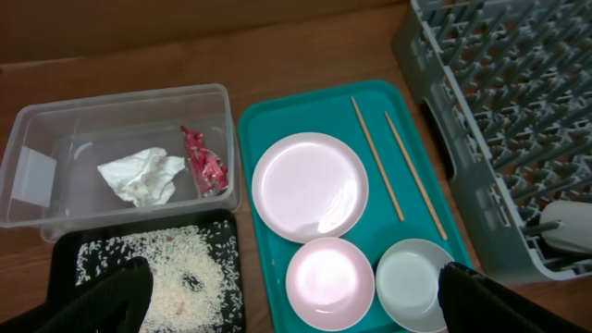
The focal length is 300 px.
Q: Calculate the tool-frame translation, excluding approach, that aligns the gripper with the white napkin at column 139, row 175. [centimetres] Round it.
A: left: 24 cm; down: 14 cm
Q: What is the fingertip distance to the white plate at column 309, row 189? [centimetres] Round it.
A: 40 cm
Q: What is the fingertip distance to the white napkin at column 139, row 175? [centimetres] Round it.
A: 43 cm
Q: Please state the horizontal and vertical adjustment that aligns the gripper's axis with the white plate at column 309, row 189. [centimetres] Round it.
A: right: 2 cm; down: 18 cm
